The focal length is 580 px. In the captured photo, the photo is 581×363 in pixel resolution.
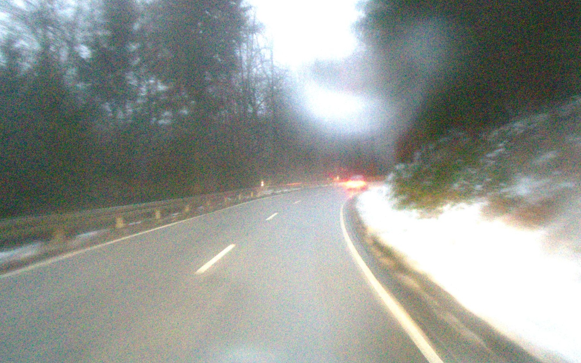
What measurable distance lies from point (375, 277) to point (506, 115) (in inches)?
612

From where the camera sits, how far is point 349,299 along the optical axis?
7.78 metres

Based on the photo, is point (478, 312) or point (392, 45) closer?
point (478, 312)

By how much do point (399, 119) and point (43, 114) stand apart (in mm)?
24133

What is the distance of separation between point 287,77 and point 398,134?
16933 mm

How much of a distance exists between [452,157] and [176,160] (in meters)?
25.7

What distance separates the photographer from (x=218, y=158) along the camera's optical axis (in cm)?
4777

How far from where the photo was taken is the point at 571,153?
11.3 m

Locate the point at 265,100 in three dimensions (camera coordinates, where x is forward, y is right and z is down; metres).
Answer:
(59.26, -2.58, -7.99)

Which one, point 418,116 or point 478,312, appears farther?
point 418,116

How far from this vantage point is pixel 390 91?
40.5 metres

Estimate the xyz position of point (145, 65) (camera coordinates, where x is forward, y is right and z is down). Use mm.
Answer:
(25280, -6355, -4879)

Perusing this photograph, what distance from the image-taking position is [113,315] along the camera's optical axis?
22.0ft

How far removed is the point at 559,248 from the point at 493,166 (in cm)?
820

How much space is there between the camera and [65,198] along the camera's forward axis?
2515 centimetres

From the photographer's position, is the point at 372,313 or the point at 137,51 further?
the point at 137,51

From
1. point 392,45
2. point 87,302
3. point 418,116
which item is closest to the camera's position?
point 87,302

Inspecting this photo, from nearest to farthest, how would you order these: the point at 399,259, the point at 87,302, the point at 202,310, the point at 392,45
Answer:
the point at 202,310 < the point at 87,302 < the point at 399,259 < the point at 392,45

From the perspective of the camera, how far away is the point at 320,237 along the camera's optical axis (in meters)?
15.8

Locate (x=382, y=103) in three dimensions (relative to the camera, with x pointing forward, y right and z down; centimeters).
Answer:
(4436, 709, -575)

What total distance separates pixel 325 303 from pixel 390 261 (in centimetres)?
409

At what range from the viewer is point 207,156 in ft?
145

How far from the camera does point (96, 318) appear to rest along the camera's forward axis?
659 cm
